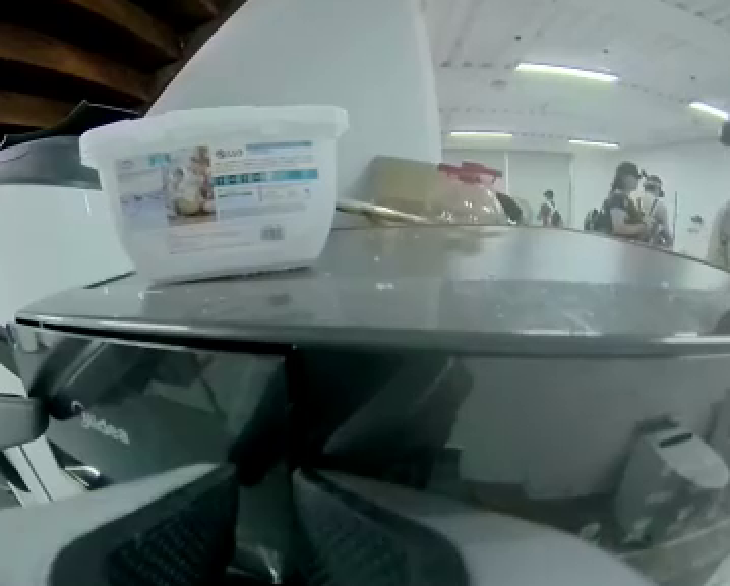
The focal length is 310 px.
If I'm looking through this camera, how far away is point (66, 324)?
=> 3.7 inches.
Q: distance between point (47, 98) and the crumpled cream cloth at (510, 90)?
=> I can't answer that: there isn't a crumpled cream cloth in the photo.
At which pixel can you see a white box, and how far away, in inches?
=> (214, 186), 6.2 inches
